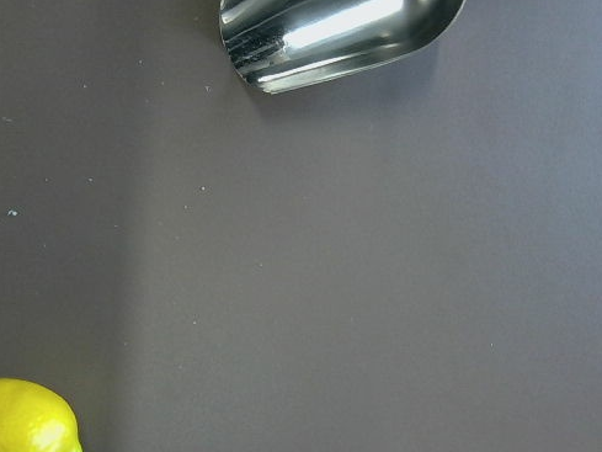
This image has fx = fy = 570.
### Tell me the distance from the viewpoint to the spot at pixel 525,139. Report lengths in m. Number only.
0.377

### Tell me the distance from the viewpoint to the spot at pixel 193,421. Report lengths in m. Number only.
0.376

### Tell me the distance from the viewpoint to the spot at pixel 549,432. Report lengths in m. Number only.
0.404

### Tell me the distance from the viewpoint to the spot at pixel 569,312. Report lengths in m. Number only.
0.395

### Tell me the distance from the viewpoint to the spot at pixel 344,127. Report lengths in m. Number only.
0.363

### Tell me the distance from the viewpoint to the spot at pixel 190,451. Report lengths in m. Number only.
0.378

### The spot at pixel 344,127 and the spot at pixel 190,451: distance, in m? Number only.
0.235

